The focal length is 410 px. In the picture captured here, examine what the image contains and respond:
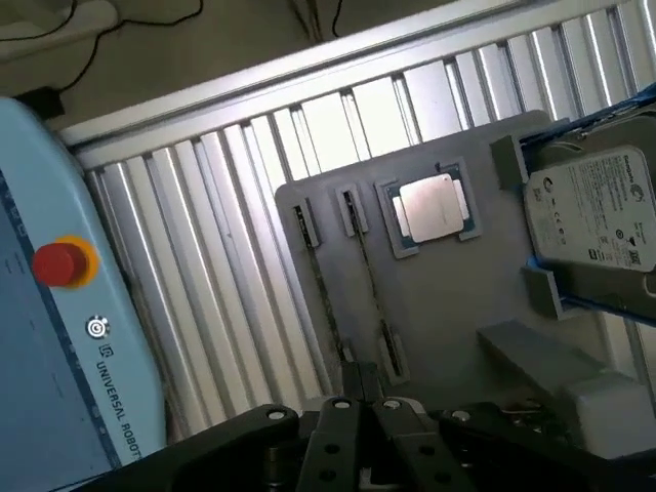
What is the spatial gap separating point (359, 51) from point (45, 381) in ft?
1.10

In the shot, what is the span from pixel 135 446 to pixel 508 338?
0.28m

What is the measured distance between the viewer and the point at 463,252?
29.8cm

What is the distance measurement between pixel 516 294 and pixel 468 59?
0.18m

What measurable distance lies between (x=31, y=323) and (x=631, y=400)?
1.186ft

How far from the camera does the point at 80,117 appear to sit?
1159 mm

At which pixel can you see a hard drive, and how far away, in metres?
(596, 220), 0.214 metres

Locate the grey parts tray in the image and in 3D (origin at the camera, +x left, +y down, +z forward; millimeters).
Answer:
(451, 308), at (-93, 43, 301)

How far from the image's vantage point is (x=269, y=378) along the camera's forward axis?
0.32 metres

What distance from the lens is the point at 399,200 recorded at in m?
0.28

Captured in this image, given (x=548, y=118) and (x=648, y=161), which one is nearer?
(x=648, y=161)

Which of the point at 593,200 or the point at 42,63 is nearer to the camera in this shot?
the point at 593,200

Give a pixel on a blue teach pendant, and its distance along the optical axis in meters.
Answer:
(63, 337), 0.287 meters

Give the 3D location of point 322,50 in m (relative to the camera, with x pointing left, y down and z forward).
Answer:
(0.004, -0.148, 0.297)

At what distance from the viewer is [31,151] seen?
0.27 meters

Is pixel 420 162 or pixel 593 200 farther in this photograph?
pixel 420 162

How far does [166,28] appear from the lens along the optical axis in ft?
3.70

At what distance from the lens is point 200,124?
305 mm

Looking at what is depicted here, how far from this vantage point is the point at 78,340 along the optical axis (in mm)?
284

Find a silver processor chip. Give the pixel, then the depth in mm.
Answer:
[432, 208], 283 mm

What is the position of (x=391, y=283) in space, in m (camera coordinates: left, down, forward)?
(-0.048, 0.024, 0.301)
